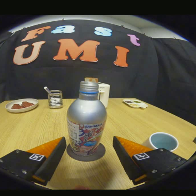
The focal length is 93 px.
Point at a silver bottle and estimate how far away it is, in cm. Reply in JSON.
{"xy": [86, 121], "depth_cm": 15.2}
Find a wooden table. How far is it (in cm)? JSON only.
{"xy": [16, 128], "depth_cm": 29.5}
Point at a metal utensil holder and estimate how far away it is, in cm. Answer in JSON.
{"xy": [55, 99], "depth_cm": 52.5}
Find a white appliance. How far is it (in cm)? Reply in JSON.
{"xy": [104, 93], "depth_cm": 50.0}
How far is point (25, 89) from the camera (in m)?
0.770
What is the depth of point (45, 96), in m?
0.845
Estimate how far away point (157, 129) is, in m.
0.312
